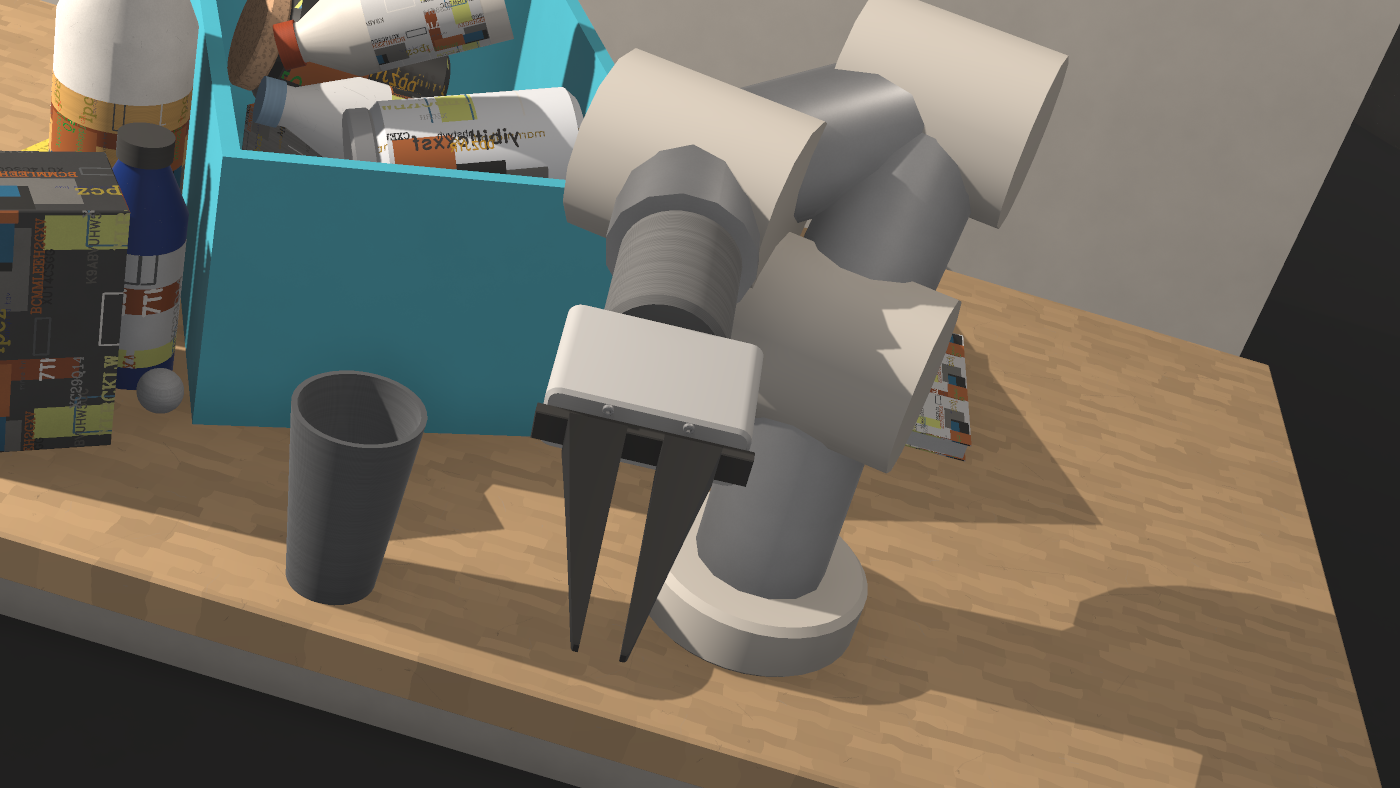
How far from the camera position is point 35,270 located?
0.873 m

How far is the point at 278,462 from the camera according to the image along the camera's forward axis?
97.7 centimetres

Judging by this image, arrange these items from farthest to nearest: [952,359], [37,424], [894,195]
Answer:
[952,359], [37,424], [894,195]

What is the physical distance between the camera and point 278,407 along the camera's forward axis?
997 mm

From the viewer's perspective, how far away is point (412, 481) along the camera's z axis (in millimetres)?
993

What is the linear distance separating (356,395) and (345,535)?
0.238 ft

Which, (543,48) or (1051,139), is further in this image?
(1051,139)

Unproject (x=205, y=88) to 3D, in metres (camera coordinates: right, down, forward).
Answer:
(-0.284, -0.176, 1.002)

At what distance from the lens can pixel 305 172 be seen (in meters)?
0.918

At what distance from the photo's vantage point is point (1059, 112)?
4.735ft

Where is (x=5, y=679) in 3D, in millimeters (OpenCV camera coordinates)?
(-727, 299, 1826)

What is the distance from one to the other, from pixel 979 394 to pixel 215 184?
56.7cm

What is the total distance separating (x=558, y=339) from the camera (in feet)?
3.361

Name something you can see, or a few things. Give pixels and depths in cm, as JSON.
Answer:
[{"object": "bottle", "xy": [388, 32], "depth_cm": 110.4}, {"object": "cup", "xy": [347, 480], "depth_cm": 83.8}]

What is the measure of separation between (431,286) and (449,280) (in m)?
0.011

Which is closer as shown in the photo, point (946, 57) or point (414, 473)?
point (946, 57)

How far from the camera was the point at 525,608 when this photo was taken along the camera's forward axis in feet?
3.033

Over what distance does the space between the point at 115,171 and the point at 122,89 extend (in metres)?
0.049
